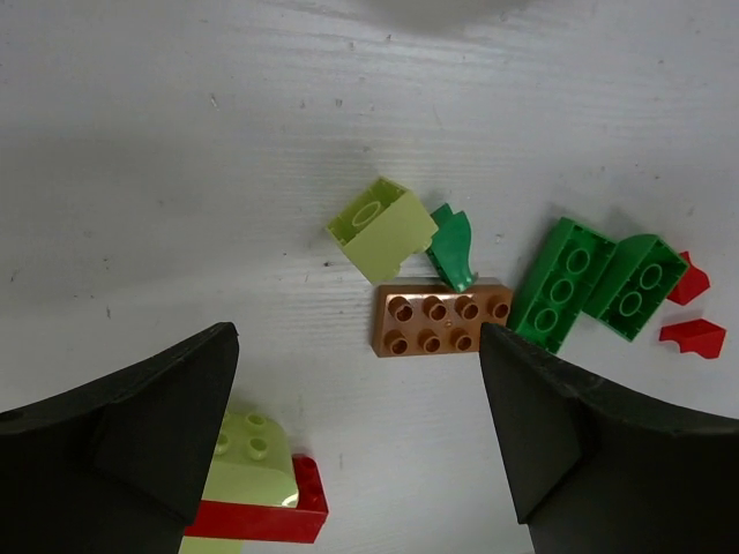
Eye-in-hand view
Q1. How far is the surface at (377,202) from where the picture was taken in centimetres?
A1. Roughly 16.9cm.

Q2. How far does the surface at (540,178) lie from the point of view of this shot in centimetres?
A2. The depth is 20.4cm.

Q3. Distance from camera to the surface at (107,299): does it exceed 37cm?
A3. No

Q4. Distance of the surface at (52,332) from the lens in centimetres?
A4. About 16.6cm from the camera.

